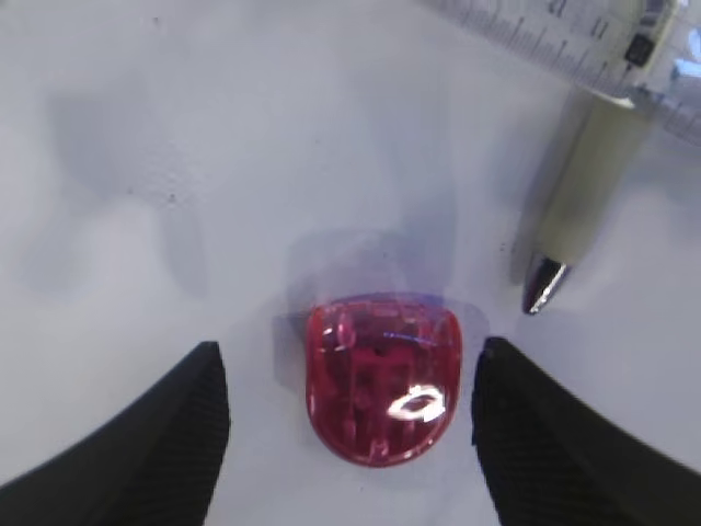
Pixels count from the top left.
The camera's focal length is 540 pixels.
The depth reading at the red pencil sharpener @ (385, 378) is 5.0 inches.
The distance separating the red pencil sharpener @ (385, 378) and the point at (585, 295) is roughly 2.3 inches.
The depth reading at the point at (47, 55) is 4.6 inches.
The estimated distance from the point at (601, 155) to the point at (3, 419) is 6.6 inches.
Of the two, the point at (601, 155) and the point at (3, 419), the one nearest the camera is the point at (601, 155).
